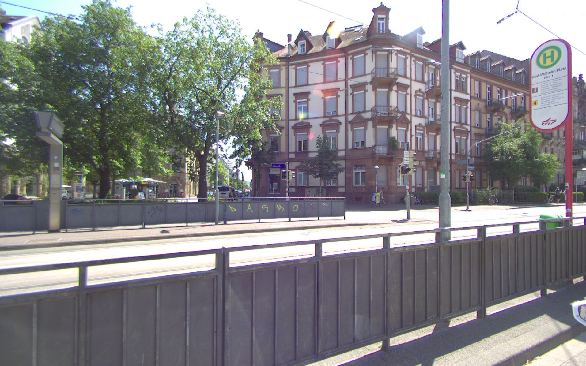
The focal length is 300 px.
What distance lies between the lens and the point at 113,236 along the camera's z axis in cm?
836

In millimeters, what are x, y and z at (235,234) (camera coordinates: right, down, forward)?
(-1825, 1565, 9560)

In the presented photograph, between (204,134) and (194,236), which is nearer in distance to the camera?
(194,236)

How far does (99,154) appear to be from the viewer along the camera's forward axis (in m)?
19.6

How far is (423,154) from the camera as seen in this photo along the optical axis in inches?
1298

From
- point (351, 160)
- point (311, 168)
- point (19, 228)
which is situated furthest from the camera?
point (351, 160)

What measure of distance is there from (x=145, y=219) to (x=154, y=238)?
2.09m

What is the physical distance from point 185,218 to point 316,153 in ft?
59.6

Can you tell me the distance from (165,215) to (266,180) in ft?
78.4

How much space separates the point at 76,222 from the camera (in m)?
9.45

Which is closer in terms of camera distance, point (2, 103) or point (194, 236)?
point (194, 236)

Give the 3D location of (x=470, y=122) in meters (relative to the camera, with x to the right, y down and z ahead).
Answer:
(21.98, -7.20, 37.29)

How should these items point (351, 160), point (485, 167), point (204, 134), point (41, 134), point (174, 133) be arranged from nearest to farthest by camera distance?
point (41, 134), point (204, 134), point (174, 133), point (351, 160), point (485, 167)

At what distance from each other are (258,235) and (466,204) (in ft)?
80.6

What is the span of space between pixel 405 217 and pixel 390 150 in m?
16.3

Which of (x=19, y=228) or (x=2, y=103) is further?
(x=2, y=103)

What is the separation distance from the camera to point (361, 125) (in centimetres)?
3070

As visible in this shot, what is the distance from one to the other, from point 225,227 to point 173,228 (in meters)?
1.60

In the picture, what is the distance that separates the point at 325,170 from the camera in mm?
28293

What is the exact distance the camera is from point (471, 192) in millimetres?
30684

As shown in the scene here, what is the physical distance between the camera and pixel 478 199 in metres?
30.5

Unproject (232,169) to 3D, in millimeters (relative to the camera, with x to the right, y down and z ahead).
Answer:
(-7366, -1608, 36540)

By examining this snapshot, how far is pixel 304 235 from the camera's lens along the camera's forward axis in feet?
31.1
